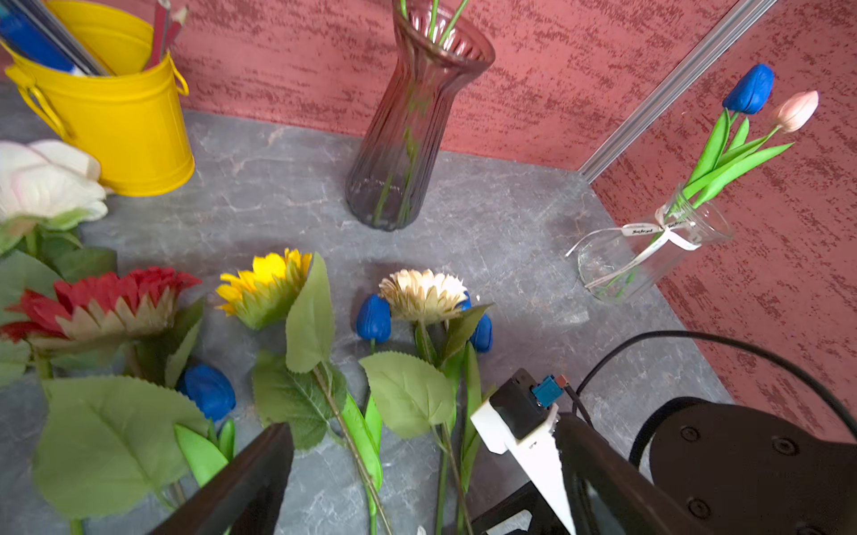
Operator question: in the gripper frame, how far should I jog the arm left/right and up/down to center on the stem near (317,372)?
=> It's 9.3 cm to the left and 10.6 cm down.
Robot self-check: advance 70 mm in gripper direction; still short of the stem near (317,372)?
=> yes
